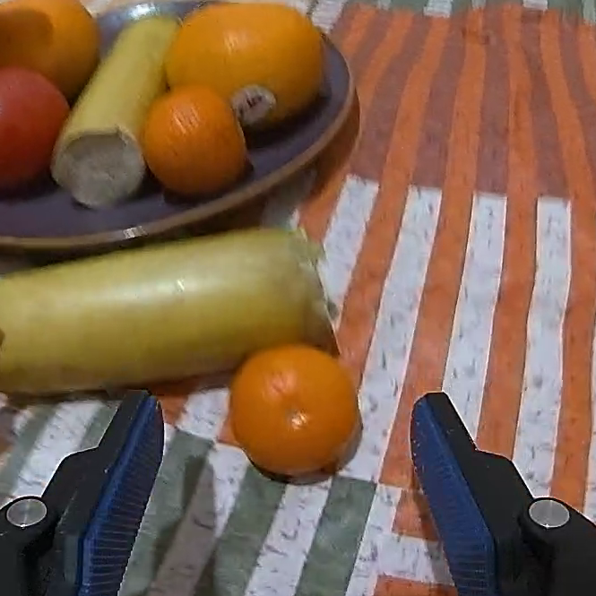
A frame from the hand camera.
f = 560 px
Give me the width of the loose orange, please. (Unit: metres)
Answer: That'd be about 0.03 metres.
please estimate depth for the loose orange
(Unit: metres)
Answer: 0.13 metres, roughly.
